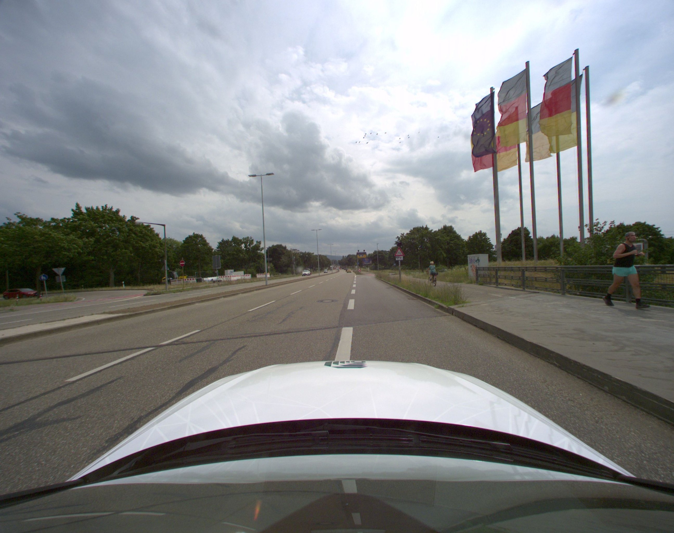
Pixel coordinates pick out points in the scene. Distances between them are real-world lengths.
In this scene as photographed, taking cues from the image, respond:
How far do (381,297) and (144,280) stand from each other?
6394 cm

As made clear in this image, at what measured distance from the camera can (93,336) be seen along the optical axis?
20.3 ft

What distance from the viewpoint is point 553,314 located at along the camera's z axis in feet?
20.6

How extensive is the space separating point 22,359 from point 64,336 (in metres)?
1.87

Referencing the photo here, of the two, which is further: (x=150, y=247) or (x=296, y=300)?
(x=150, y=247)

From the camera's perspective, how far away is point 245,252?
68732mm

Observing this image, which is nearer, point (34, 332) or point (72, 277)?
point (34, 332)

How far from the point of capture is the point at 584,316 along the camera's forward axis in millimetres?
5844

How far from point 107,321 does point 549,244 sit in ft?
289

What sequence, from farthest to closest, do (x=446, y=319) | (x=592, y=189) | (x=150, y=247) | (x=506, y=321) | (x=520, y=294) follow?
1. (x=150, y=247)
2. (x=592, y=189)
3. (x=520, y=294)
4. (x=446, y=319)
5. (x=506, y=321)

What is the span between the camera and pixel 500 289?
474 inches

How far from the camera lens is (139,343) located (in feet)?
17.7

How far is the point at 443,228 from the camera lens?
7500cm

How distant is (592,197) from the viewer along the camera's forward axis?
2449 centimetres

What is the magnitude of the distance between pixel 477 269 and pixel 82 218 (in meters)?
55.8

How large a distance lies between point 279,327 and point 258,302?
5.70 meters

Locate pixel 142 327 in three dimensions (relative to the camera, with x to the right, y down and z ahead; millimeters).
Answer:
(-5647, 1731, 7146)

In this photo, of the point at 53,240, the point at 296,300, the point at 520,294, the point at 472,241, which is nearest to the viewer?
the point at 520,294

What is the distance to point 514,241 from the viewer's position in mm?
72822

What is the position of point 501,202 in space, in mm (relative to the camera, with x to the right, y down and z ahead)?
(16807, -6526, 26497)

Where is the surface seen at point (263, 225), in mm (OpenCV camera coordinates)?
(-7164, -3548, 23203)

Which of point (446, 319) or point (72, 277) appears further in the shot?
point (72, 277)

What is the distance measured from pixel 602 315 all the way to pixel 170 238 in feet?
291
